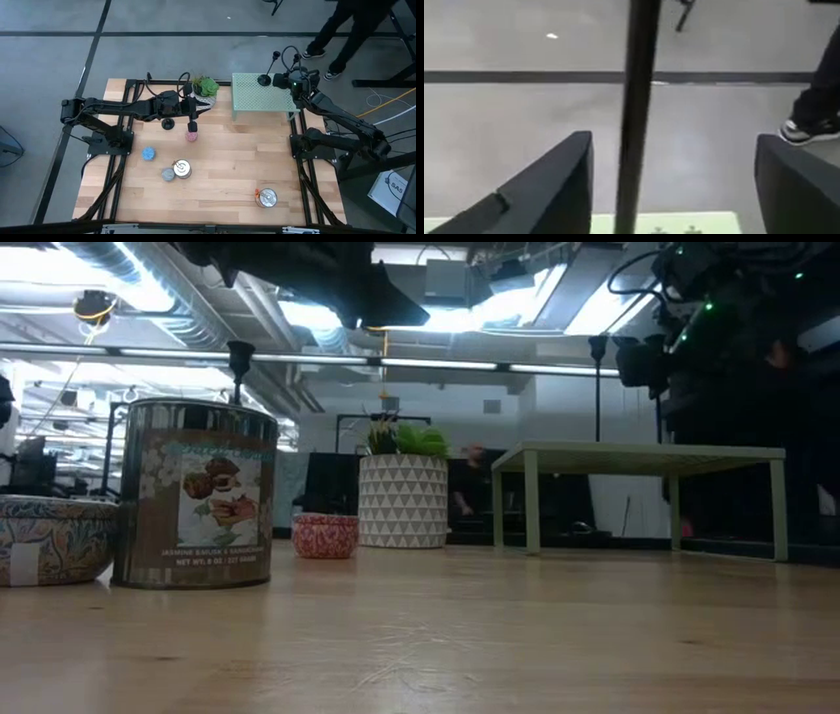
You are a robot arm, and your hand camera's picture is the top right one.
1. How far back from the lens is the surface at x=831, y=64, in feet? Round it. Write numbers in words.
Five feet
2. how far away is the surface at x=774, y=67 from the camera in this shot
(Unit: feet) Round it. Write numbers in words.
Six feet
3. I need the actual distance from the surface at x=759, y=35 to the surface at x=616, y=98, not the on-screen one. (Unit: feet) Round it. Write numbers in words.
Three feet
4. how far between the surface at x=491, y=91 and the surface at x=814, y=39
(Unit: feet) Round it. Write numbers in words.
Five feet
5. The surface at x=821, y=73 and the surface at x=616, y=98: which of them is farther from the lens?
The surface at x=616, y=98
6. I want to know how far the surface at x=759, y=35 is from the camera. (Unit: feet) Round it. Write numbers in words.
Seven feet
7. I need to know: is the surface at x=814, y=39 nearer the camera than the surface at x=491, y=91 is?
Nope
